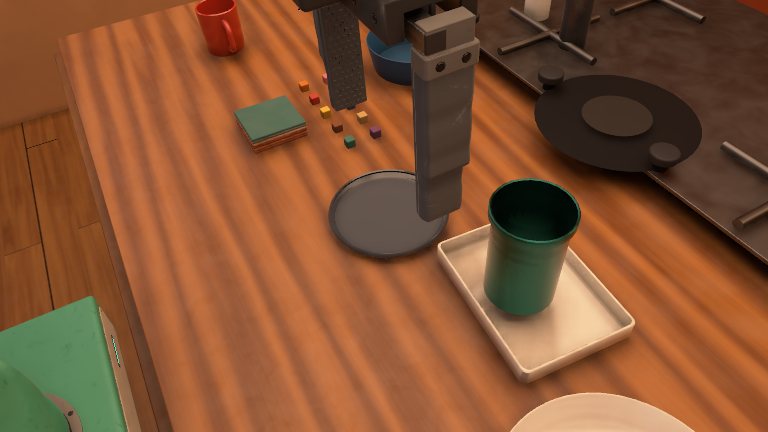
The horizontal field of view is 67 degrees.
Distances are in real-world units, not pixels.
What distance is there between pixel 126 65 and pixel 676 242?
1094 mm

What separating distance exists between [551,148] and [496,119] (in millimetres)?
117

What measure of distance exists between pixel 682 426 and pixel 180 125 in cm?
90.9

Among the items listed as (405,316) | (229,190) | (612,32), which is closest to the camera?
(405,316)

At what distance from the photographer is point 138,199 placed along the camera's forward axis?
92.8cm

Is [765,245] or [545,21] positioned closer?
[765,245]

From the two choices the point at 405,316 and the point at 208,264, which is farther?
the point at 208,264

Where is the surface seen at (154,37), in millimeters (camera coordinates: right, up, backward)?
(-514, 400, -1296)

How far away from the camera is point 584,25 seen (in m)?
1.059

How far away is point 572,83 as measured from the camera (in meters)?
1.018

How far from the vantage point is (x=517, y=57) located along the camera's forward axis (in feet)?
3.579

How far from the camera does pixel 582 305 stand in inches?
29.31

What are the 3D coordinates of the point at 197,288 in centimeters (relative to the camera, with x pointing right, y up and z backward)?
(-25.7, -10.0, -79.8)

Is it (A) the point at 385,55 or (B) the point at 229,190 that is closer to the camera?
(B) the point at 229,190

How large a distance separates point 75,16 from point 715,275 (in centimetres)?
264.4

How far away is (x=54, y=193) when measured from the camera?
2314 mm

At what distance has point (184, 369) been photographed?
0.711 metres

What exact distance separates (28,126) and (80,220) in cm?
77.1

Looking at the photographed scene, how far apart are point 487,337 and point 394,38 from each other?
1.783 feet

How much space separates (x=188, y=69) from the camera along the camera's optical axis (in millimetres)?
1195

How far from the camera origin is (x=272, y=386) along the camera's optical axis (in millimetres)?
690

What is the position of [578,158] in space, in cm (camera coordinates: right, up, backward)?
(29.6, 8.7, -88.0)

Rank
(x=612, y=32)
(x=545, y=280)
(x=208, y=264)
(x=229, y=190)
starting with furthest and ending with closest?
(x=612, y=32)
(x=229, y=190)
(x=208, y=264)
(x=545, y=280)
